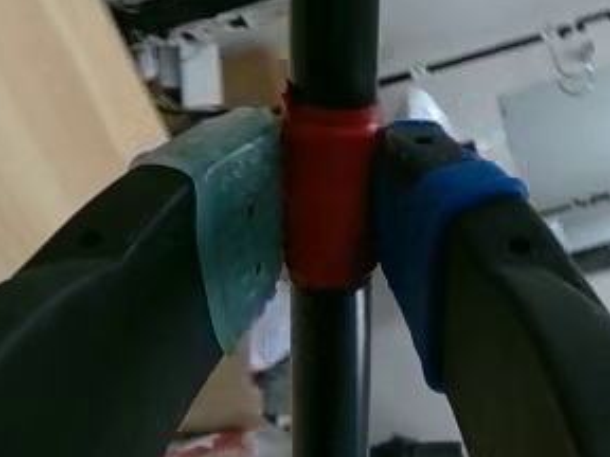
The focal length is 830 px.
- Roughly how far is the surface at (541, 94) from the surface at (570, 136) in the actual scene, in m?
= 0.156
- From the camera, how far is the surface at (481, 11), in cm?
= 219.5
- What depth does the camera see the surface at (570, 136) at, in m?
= 2.411
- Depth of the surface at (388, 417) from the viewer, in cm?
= 238.1
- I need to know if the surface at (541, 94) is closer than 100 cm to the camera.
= No
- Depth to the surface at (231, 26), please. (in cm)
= 212.1
